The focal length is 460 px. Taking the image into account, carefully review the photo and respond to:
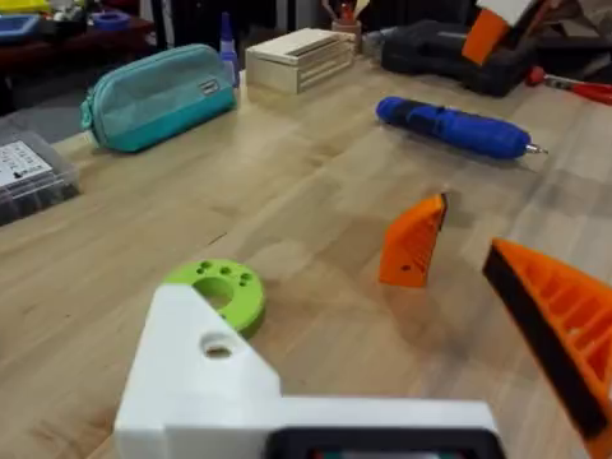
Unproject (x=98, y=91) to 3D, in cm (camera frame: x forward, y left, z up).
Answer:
(55.6, 25.5, 17.0)

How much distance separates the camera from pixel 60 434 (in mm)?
293

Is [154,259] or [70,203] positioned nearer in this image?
[154,259]

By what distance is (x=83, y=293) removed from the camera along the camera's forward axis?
394 mm

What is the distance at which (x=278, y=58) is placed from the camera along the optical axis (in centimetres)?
76.4

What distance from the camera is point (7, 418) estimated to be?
300 millimetres

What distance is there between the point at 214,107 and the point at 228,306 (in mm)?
411

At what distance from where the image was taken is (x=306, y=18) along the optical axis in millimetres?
3703

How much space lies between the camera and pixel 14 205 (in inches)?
18.32

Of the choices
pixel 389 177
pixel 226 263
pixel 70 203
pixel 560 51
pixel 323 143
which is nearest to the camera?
pixel 226 263

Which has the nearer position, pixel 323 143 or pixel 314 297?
pixel 314 297

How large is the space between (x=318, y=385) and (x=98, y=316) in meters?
0.189

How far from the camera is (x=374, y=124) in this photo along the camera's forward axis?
695mm

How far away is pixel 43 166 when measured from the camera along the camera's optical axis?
496 millimetres

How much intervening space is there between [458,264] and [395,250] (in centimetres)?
8.6

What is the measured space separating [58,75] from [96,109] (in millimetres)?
1313

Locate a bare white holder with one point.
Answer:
(207, 370)

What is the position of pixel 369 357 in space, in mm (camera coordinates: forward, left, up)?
(358, -48, -98)
